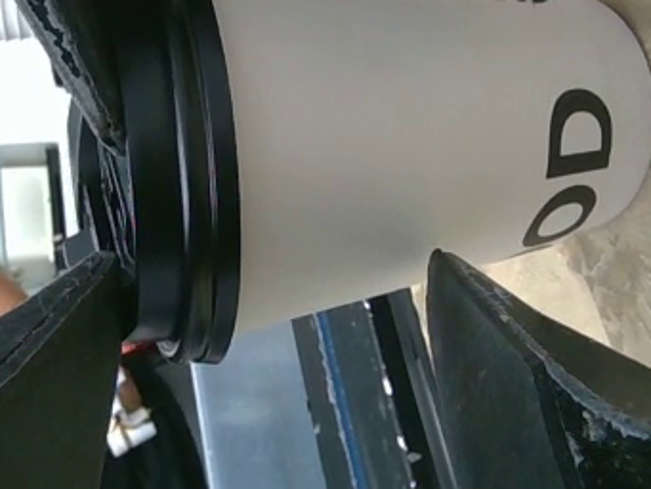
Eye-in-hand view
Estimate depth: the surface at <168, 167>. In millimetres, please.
~123 millimetres
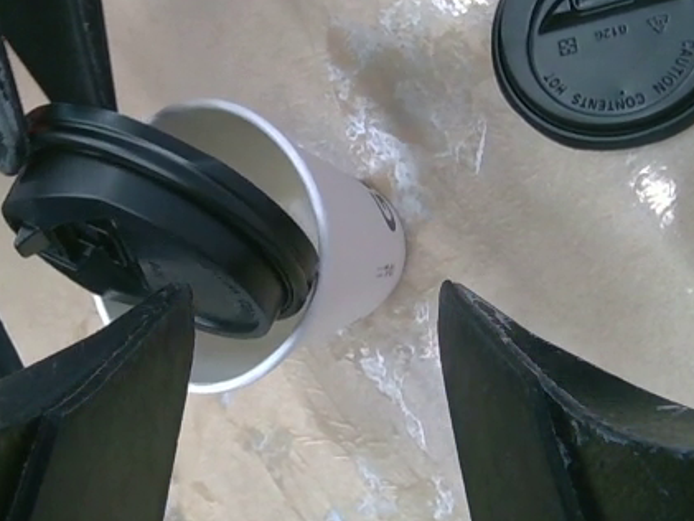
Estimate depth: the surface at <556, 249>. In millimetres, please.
~258 millimetres
